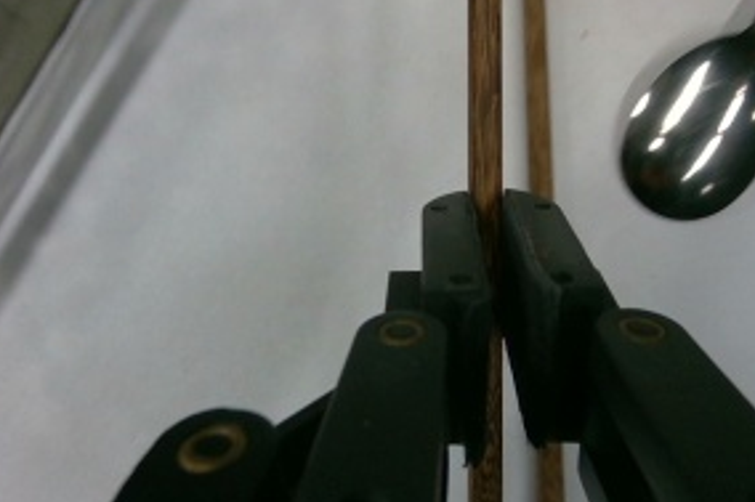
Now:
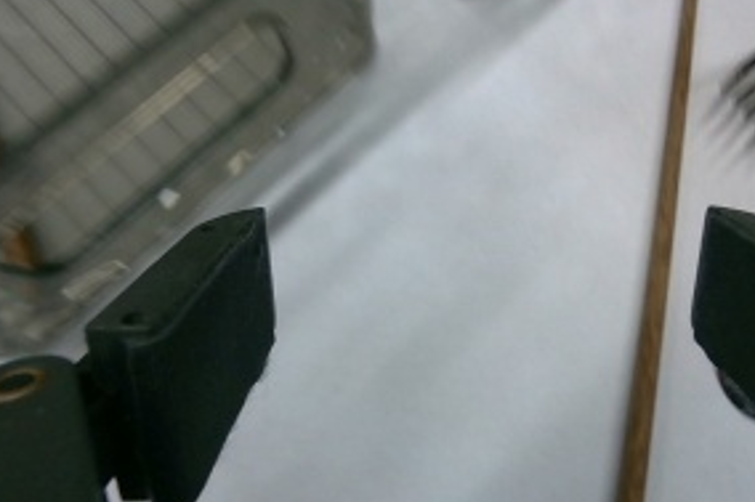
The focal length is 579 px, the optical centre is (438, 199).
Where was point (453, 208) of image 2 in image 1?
[285, 67]
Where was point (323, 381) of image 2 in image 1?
[191, 293]
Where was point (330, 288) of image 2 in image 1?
[172, 192]
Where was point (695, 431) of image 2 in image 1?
[606, 246]
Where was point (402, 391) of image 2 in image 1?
[279, 282]
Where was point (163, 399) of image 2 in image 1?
on the gripper
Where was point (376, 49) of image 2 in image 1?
out of view
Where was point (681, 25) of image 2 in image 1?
out of view
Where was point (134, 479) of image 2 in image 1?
on the gripper
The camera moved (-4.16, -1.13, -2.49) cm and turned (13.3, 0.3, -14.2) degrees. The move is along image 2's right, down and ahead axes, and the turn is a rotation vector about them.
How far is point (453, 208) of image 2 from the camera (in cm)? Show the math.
Same point in image 1: (285, 67)
Lens distortion: small
Without the rotation = (285, 67) rotated by (-13.3, -0.3, 14.2) degrees = (306, 170)
Parallax in x = 306 − 453 = -147 px
Pixels from centre = 306 − 438 = -132 px
Depth = (focal length × move right − pixels from centre × move ahead) ÷ parallax = (579 × (-4.16) − (-132) × (-2.49)) ÷ (-147) = (-2408.64 − 328.68) ÷ (-147) = -2737.32 ÷ (-147) = 18.6 cm
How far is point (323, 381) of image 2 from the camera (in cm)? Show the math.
Same point in image 1: (191, 293)
Lens distortion: small
Without the rotation = (191, 293) rotated by (-13.3, -0.3, 14.2) degrees = (140, 368)
Parallax in x = 140 − 323 = -183 px
Pixels from centre = 140 − 438 = -298 px
Depth = (focal length × move right − pixels from centre × move ahead) ÷ parallax = (579 × (-4.16) − (-298) × (-2.49)) ÷ (-183) = (-2408.64 − 742.02) ÷ (-183) = -3150.66 ÷ (-183) = 17.2 cm
